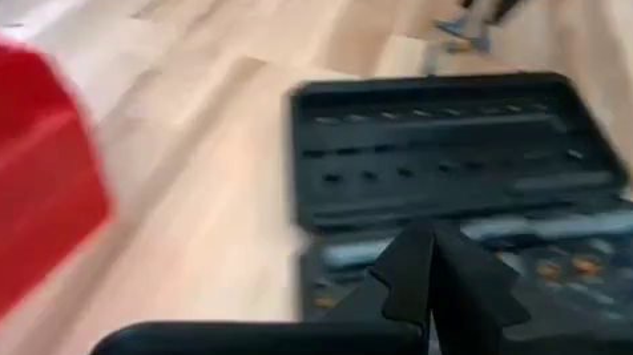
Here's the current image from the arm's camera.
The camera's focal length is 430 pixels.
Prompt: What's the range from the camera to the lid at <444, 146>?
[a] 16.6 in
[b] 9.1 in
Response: b

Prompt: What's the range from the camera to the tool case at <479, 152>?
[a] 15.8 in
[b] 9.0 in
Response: b

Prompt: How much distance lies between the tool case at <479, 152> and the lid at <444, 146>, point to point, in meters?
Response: 0.018 m

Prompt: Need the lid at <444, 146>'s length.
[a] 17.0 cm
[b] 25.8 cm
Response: a

